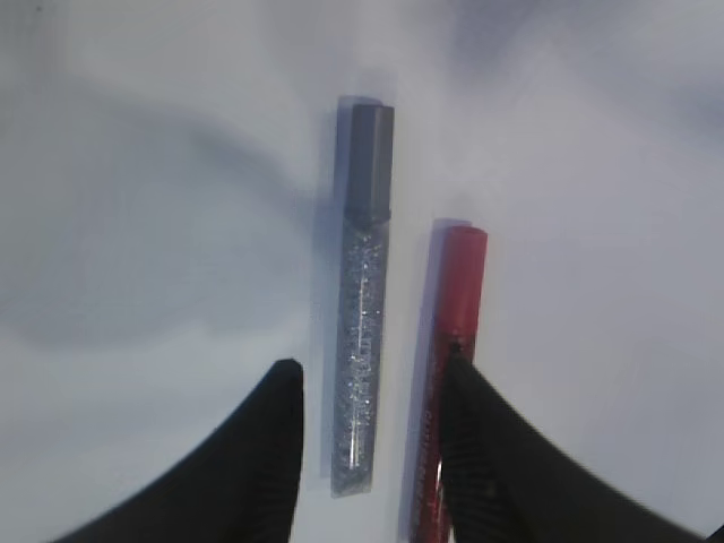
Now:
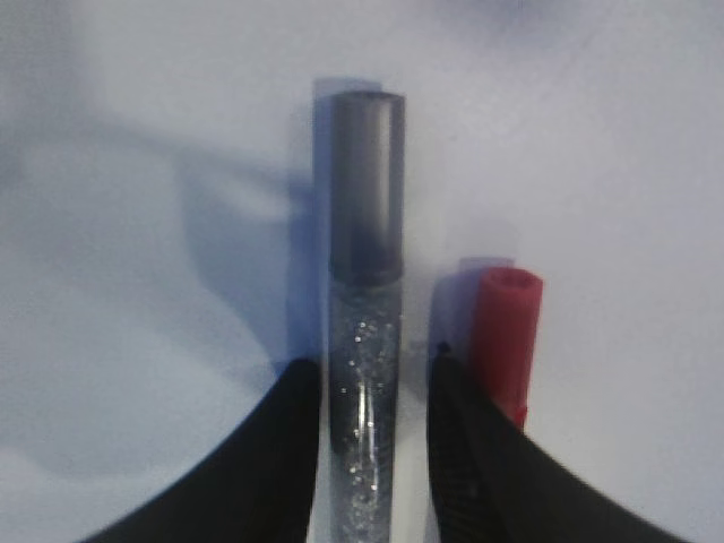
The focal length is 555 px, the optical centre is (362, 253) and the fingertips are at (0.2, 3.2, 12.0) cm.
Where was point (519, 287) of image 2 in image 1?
[473, 235]
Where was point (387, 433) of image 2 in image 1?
[375, 325]
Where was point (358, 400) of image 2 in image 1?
[356, 302]
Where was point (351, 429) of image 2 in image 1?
[351, 323]
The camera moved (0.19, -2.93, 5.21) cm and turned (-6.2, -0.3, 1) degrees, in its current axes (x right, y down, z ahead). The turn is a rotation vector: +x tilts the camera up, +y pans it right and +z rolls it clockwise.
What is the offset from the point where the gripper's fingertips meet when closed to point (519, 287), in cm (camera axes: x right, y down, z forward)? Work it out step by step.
In image 1: (473, 235)
Lens distortion: small
Without the rotation = (473, 235) rotated by (6.2, 0.3, -1) degrees = (476, 172)
Parallax in y = 172 - 287 = -115 px
Pixels from centre = 172 - 253 = -81 px
Depth = (focal length * move down - pixels from centre * move ahead) / parallax = (555 * (-2.93) - (-81) * 5.21) / (-115) = (-1626.15 - (-422.01)) / (-115) = -1204.14 / (-115) = 10.5 cm
Right of the camera = (x - centre x) * depth / focal length = (519 - 362) * 10.5 / 555 = 3.0 cm
Down from the camera = (y - centre y) * depth / focal length = (287 - 253) * 10.5 / 555 = 0.6 cm
From the fingertips = (right, down, depth) - fingertips = (3.0, 0.6, 10.5) - (0.2, 3.2, 12.0) = (2.8, -2.6, -1.5) cm
Would closing now pinch that exact spot? no
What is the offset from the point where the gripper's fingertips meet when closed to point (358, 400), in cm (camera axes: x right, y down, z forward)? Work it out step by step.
In image 1: (356, 302)
Lens distortion: small
Without the rotation = (356, 302) rotated by (6.2, 0.3, -1) degrees = (359, 242)
Parallax in y = 242 - 400 = -158 px
Pixels from centre = 242 - 253 = -11 px
Depth = (focal length * move down - pixels from centre * move ahead) / parallax = (555 * (-2.93) - (-11) * 5.21) / (-158) = (-1626.15 - (-57.31)) / (-158) = -1568.84 / (-158) = 9.9 cm
Right of the camera = (x - centre x) * depth / focal length = (358 - 362) * 9.9 / 555 = -0.1 cm
Down from the camera = (y - centre y) * depth / focal length = (400 - 253) * 9.9 / 555 = 2.6 cm
From the fingertips = (right, down, depth) - fingertips = (-0.1, 2.6, 9.9) - (0.2, 3.2, 12.0) = (-0.3, -0.6, -2.1) cm
Would closing now pinch that exact spot? maybe
